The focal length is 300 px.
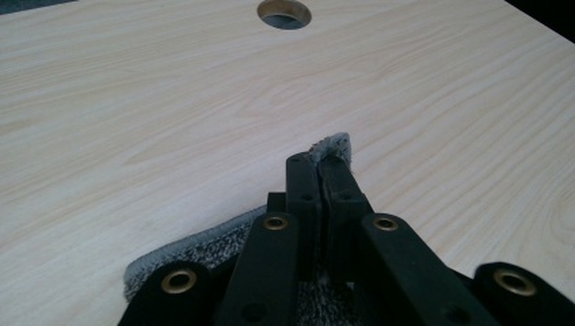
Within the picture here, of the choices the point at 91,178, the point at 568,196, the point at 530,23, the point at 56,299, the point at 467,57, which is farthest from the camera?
the point at 530,23

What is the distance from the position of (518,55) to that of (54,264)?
0.39 m

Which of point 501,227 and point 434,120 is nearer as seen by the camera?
point 501,227

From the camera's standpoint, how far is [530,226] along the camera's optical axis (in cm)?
18.0

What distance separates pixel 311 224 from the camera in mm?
83

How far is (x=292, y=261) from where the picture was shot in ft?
0.20

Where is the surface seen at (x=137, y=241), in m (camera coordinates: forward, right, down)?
(0.147, -0.075, 0.039)

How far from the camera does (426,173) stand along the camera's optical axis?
19.2 centimetres

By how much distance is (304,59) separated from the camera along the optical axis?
9.31 inches

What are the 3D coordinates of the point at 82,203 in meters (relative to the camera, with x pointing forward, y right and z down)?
(0.154, -0.108, 0.021)

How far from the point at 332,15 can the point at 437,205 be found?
7.73 inches

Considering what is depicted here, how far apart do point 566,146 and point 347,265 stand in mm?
242

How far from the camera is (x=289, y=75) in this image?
0.23m

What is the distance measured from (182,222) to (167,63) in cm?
12.5

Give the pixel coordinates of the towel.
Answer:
(332, 144)

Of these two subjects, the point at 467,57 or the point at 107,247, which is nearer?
the point at 107,247

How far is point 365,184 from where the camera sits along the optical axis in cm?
18.1

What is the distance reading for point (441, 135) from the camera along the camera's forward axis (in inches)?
8.32
